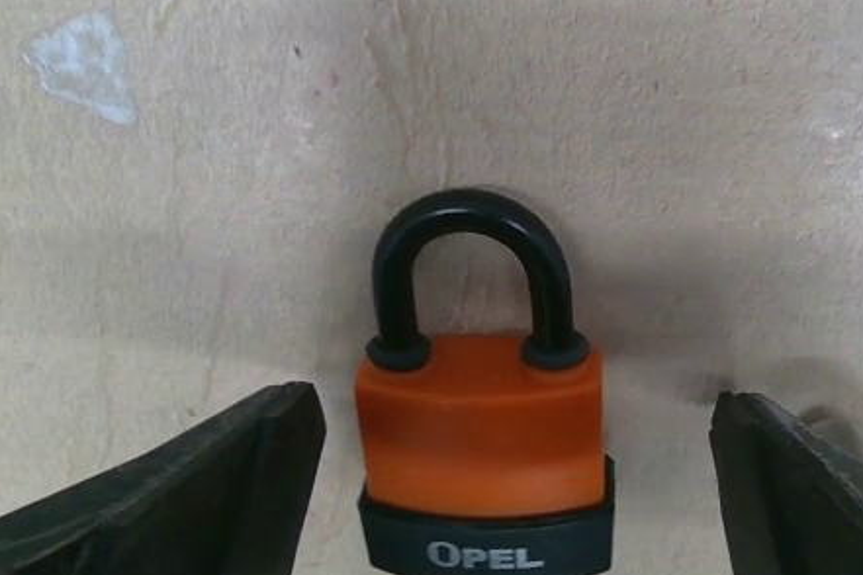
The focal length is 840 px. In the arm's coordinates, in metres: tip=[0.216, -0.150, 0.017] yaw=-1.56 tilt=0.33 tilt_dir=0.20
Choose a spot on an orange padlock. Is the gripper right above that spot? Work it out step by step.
Orange padlock: pixel (480, 405)
Going straight down, the gripper lands at: (513, 405)
Offset right in the picture ~ -0.005 m
Offset up in the picture ~ 0.006 m
Picture right, in the arm's axes = (cos(yaw), sin(yaw)) = (cos(-1.56), sin(-1.56)) = (0.011, -1.000)
Picture up, in the arm's axes = (-sin(yaw), cos(yaw)) = (1.000, 0.011)
Move = offset right * picture right + offset up * picture up = -0.005 * (0.011, -1.000) + 0.006 * (1.000, 0.011) = (0.006, 0.005) m
Goal = tip + move = (0.216, -0.150) + (0.006, 0.005) = (0.222, -0.145) m
Distance to move = sqrt(0.006**2 + 0.005**2) = 0.008 m
Lined up (within 0.02 m)? 0.008 < 0.02, so yes
